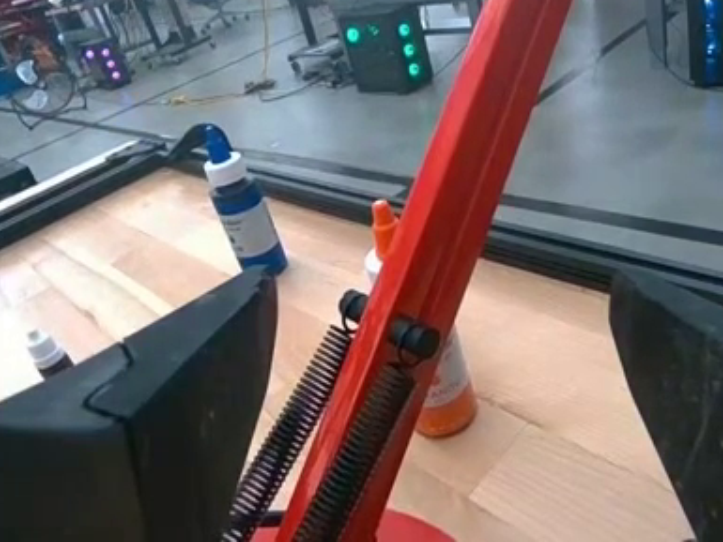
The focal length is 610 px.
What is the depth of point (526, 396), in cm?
29.5
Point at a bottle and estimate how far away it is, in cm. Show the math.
Pixel: (237, 197)
Edge pixels: (218, 211), (260, 192)
Size in pixels = sqrt((260 - 218)^2 + (211 - 192)^2) = 46 px
True size: about 3.3 cm
Distance = focal length * true size / size in pixels = 610 * 3.3 / 46 = 43.8 cm
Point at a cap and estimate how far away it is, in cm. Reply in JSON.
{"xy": [46, 351], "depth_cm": 38.4}
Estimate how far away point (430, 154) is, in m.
0.121
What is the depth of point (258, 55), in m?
4.302
